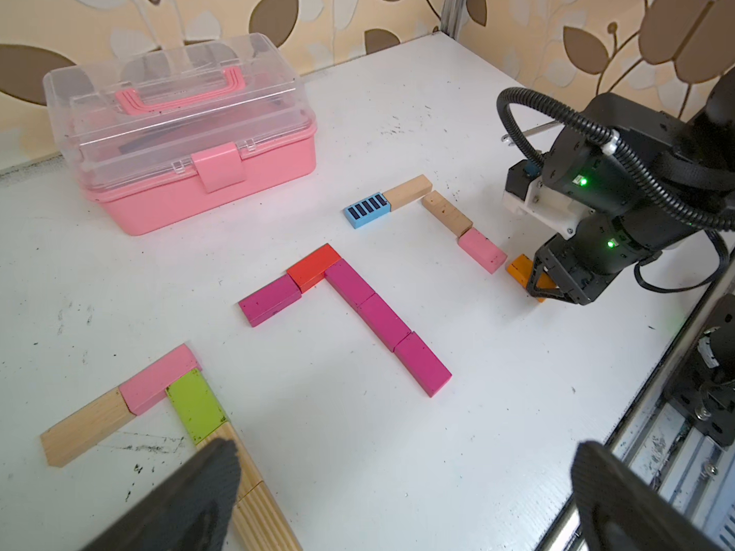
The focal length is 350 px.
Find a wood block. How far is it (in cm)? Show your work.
Pixel: (103, 416)
Opposite edges: (74, 413), (95, 444)
Size in pixels = sqrt((95 - 74)^2 + (444 - 413)^2) = 37 px
Real size ≈ 3.3 cm
Distance from the camera = focal length * real size / size in pixels = 350 * 3.3 / 37 = 31.2 cm
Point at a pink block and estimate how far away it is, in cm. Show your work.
Pixel: (414, 354)
Opposite edges: (402, 340), (441, 387)
Size in pixels = sqrt((441 - 402)^2 + (387 - 340)^2) = 61 px
Real size ≈ 5.9 cm
Distance from the camera = focal length * real size / size in pixels = 350 * 5.9 / 61 = 33.9 cm
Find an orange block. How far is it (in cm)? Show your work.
Pixel: (307, 271)
Opposite edges: (295, 281), (335, 251)
Size in pixels = sqrt((335 - 295)^2 + (281 - 251)^2) = 50 px
Real size ≈ 5.7 cm
Distance from the camera = focal length * real size / size in pixels = 350 * 5.7 / 50 = 39.9 cm
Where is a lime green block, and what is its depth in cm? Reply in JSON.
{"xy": [189, 392], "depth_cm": 31.6}
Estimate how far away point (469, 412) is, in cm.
34.6
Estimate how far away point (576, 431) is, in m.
0.35
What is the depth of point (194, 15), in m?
0.51
